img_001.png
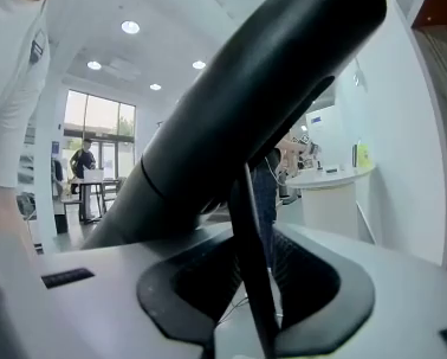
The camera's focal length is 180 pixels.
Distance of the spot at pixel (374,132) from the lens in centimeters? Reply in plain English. The camera sees the spot at pixel (374,132) at a depth of 82.6 cm.
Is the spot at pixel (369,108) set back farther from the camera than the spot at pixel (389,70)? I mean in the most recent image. yes
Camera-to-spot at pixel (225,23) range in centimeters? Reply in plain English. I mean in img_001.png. The estimated depth of the spot at pixel (225,23) from the camera is 171.6 cm.
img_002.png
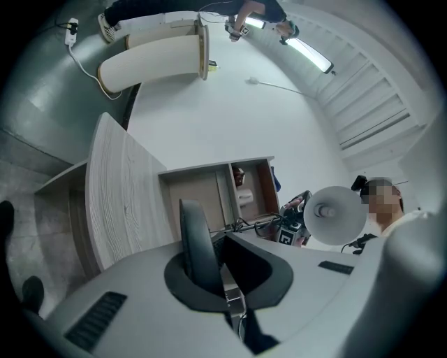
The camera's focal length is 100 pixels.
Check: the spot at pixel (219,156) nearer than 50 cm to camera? no
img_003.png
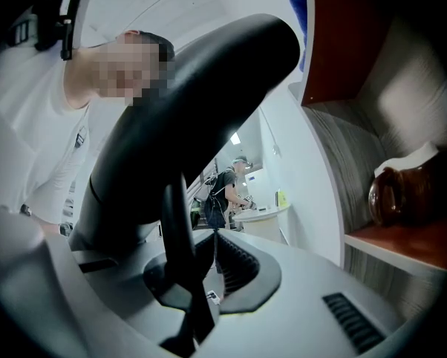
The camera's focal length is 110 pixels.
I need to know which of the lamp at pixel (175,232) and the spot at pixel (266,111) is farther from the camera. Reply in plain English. Out of the lamp at pixel (175,232) and the spot at pixel (266,111), the one further from the camera is the spot at pixel (266,111).
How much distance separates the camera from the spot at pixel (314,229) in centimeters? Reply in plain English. The spot at pixel (314,229) lies at roughly 53.3 cm from the camera.
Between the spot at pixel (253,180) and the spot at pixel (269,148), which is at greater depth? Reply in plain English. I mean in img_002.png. Between the spot at pixel (269,148) and the spot at pixel (253,180), the one that lies farther from the camera is the spot at pixel (269,148).
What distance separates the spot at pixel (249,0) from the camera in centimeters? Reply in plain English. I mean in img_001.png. Looking through the camera, the spot at pixel (249,0) is about 132.0 cm away.
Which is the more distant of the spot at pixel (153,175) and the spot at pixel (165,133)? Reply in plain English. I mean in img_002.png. Of the pair the spot at pixel (153,175) and the spot at pixel (165,133), the one farther out is the spot at pixel (165,133).
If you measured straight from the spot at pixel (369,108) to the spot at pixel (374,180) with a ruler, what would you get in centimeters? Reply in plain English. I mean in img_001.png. A straight line from the spot at pixel (369,108) to the spot at pixel (374,180) would be 52.2 cm long.
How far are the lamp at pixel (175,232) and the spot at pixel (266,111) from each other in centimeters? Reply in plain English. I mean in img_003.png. The direct distance between the lamp at pixel (175,232) and the spot at pixel (266,111) works out to 147.6 cm.
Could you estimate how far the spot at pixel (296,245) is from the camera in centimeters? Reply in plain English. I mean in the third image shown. Relative to the camera, the spot at pixel (296,245) sits at a depth of 98.5 cm.
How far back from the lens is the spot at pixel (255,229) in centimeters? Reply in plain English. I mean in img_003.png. The camera's distance to the spot at pixel (255,229) comes out to 77.7 cm.
